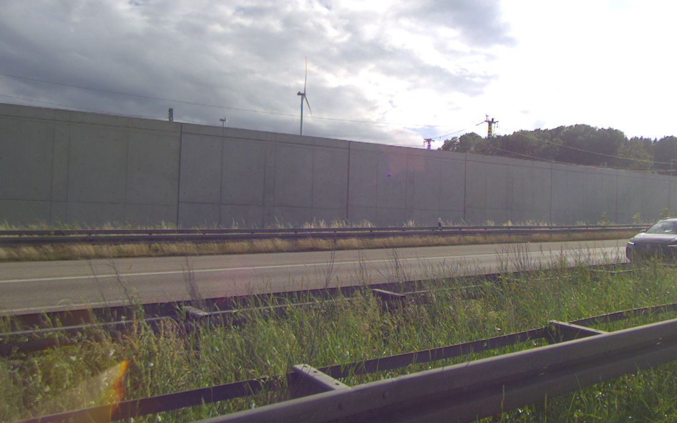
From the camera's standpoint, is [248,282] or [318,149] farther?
[318,149]

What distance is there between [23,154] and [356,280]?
57.4 ft

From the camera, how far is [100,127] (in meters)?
21.7

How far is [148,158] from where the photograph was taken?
2282cm

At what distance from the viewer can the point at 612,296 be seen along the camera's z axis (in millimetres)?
5185

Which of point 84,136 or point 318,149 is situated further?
point 318,149

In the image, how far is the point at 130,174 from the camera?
2243cm

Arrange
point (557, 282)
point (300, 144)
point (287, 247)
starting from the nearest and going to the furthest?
point (557, 282) → point (287, 247) → point (300, 144)

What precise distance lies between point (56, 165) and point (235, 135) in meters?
8.36

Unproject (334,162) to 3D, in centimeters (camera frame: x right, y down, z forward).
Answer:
(-21, -285, 2824)

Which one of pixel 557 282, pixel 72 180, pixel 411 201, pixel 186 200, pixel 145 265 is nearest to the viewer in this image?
pixel 557 282

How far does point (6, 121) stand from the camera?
1995 cm

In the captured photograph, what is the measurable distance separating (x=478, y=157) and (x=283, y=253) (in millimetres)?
22445

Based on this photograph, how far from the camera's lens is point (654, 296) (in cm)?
513

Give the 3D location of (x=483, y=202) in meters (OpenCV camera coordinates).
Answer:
(10.86, -0.64, 35.03)

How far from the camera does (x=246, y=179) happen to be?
25378mm

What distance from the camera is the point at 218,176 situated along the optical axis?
2463 centimetres

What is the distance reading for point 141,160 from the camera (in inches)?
894

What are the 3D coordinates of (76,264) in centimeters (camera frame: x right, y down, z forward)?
(-715, 140, 1291)

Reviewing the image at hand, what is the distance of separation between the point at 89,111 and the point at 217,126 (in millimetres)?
5901

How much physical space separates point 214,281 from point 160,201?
49.0 feet

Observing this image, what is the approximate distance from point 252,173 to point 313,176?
3.80 meters

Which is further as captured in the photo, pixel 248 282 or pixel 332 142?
pixel 332 142
